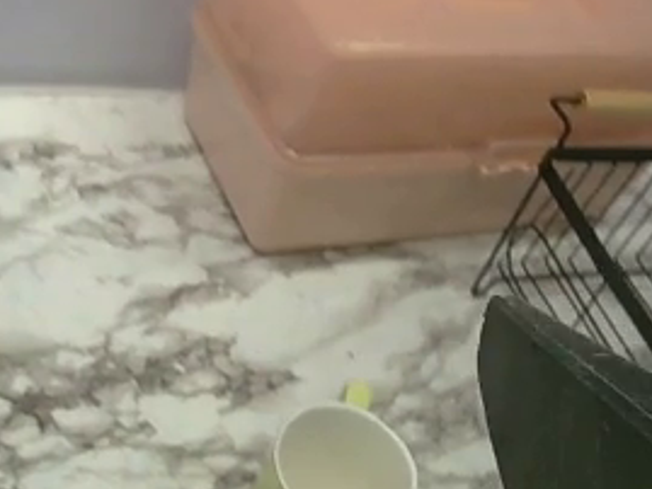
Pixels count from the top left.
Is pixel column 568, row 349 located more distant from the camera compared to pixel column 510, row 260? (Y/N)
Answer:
N.
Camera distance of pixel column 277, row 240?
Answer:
Around 76.8 cm.
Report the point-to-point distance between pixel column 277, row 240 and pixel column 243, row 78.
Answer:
Around 13.3 cm.
